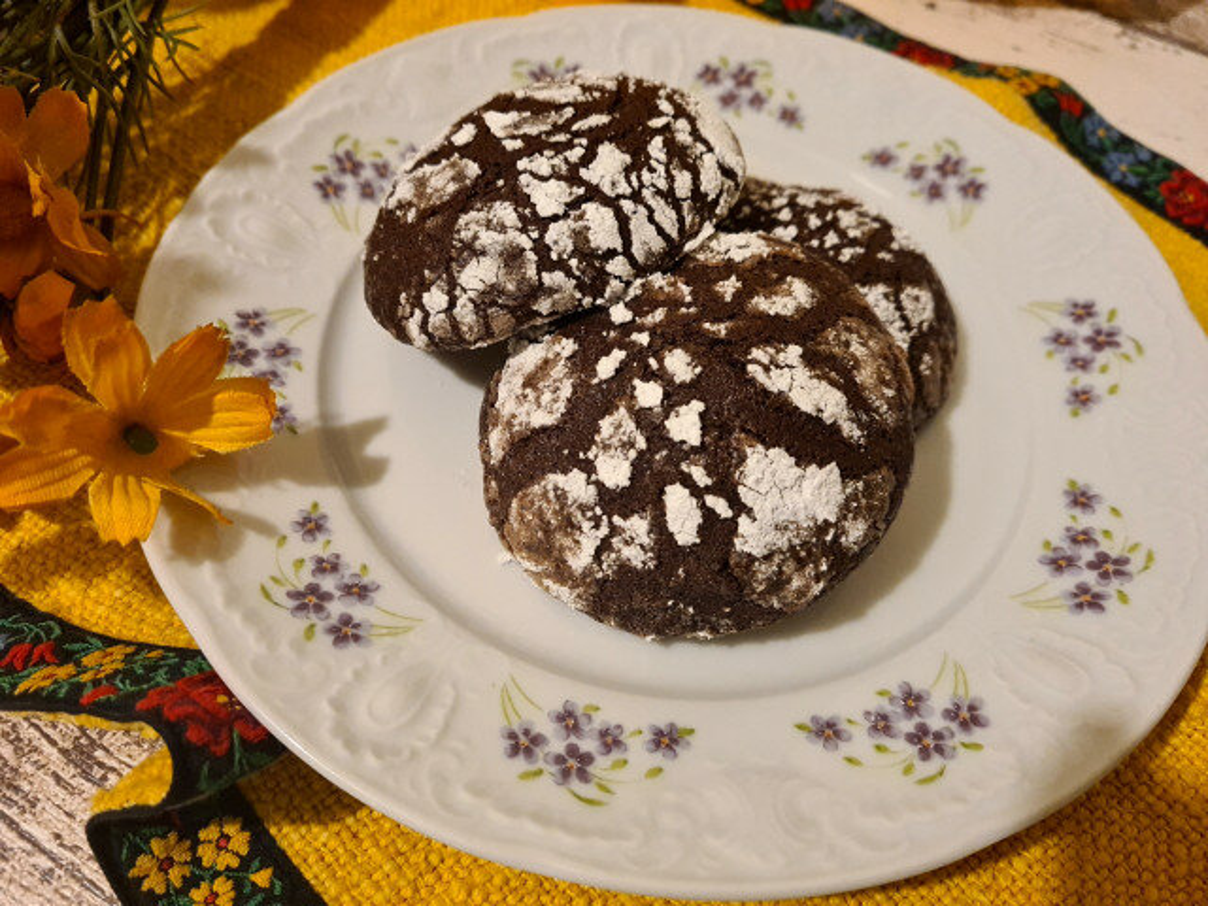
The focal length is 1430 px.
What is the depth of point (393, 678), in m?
0.234
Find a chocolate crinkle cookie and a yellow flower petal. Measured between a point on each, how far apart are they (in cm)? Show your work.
Chocolate crinkle cookie: at (703, 442), depth ≈ 22.7 cm
Yellow flower petal: at (221, 416), depth ≈ 24.0 cm
Offset across the image ≈ 8.0 cm
Depth offset = 24.0 − 22.7 = 1.3 cm
Total distance = √(offset across the image² + depth offset²) = √(8.0² + 1.3²) = 8.1 cm
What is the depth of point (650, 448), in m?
0.228
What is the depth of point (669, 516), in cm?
22.6
